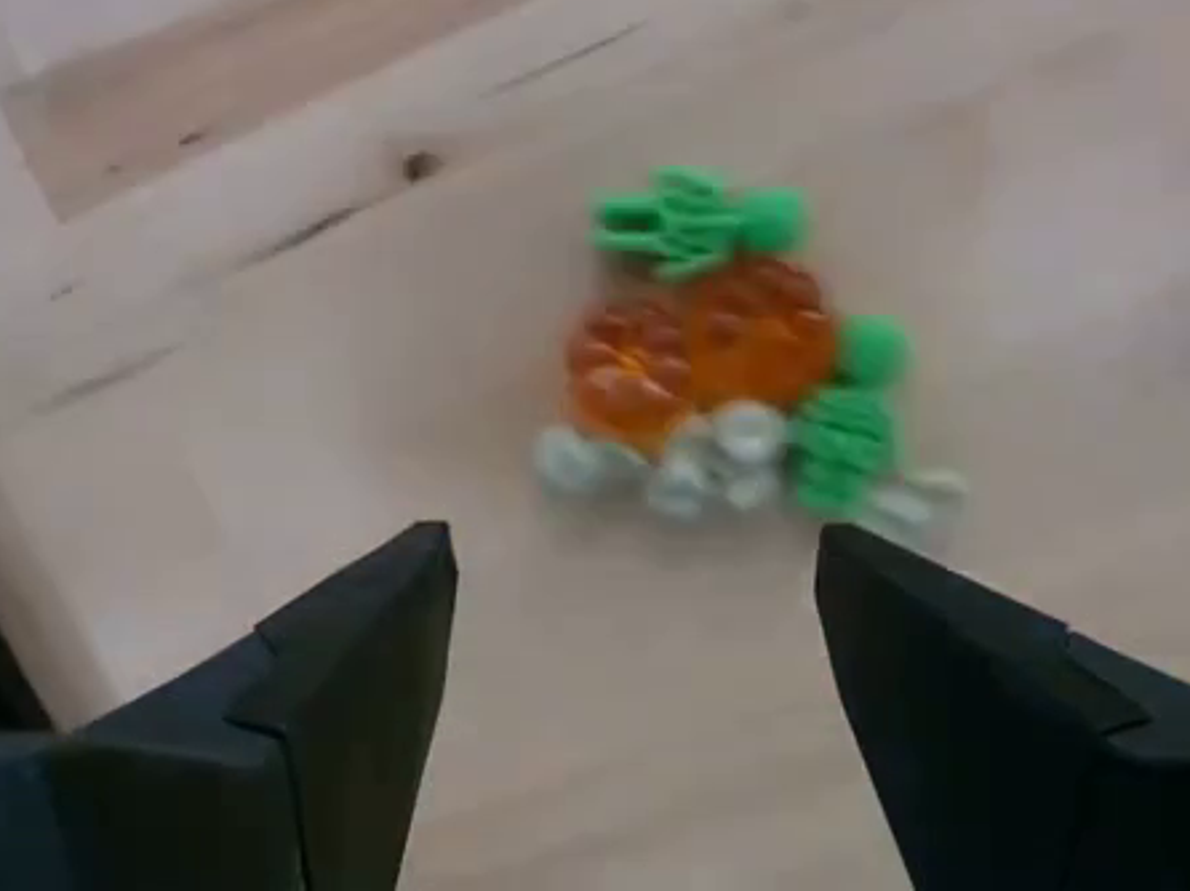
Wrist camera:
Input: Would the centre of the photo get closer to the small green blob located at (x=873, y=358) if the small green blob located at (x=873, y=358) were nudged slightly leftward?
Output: yes
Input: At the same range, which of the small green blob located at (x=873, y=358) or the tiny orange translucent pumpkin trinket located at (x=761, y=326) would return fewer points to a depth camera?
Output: the small green blob
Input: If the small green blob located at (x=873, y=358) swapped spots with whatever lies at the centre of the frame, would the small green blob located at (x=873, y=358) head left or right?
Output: left
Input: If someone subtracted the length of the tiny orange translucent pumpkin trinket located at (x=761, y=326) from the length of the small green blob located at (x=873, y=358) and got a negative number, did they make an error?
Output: no
